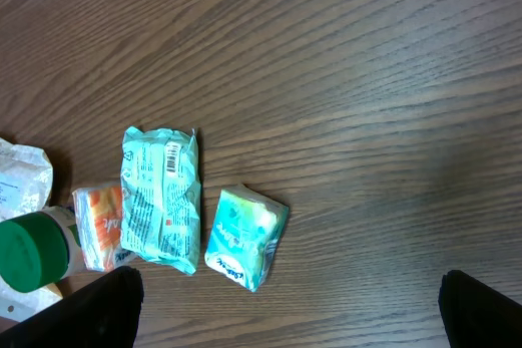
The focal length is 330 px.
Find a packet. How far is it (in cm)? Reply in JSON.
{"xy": [158, 174], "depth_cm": 28.8}
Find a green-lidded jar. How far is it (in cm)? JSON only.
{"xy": [36, 253], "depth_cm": 26.5}
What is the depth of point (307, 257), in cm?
27.1
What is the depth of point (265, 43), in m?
0.257
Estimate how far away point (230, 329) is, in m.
0.312
